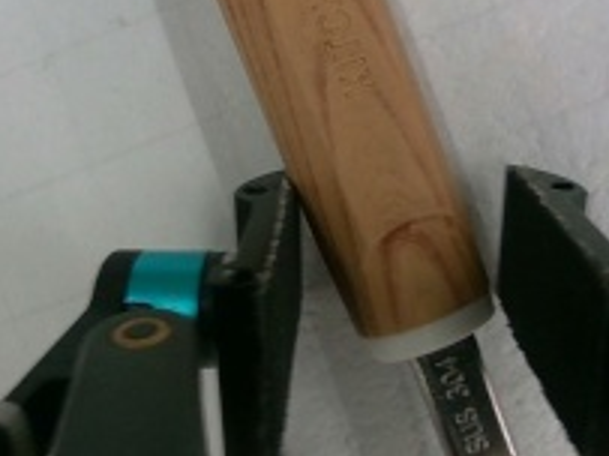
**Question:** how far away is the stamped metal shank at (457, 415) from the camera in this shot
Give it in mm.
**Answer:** ~102 mm.

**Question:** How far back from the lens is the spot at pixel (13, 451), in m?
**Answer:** ~0.064 m.

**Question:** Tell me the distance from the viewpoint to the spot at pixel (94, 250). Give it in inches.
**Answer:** ~4.5 in.

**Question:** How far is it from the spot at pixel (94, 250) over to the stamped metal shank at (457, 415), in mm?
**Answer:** ~67 mm.

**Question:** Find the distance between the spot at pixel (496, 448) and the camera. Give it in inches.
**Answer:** ~4.3 in.

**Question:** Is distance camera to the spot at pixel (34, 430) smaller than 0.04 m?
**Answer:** No.

